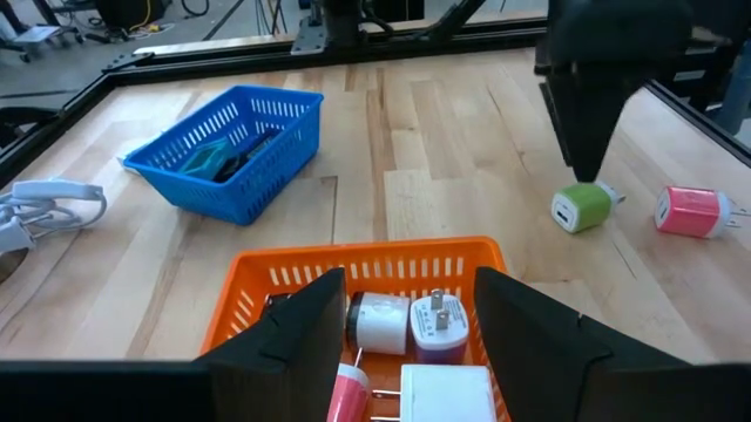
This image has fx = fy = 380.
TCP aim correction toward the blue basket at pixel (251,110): 0.149 metres to the left, 0.021 metres up
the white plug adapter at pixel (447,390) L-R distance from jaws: 0.022 metres to the right
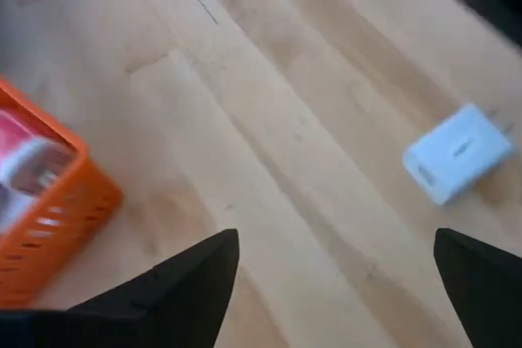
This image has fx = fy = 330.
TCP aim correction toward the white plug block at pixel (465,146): 0.072 metres to the right, 0.015 metres up
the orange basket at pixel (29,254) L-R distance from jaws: 0.144 metres to the left
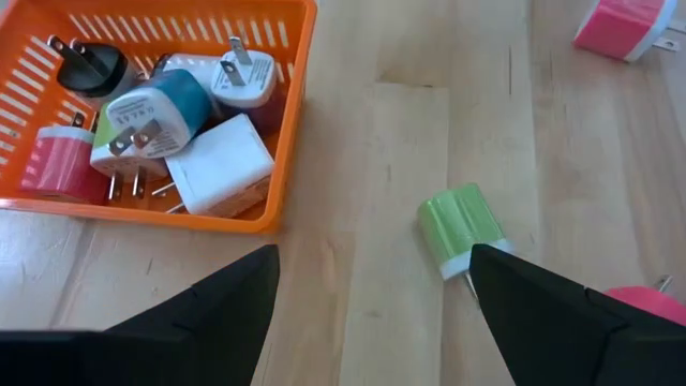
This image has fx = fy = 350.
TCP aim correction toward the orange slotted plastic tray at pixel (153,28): 0.109 metres to the left, 0.076 metres up
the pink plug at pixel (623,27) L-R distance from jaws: 0.135 metres to the right
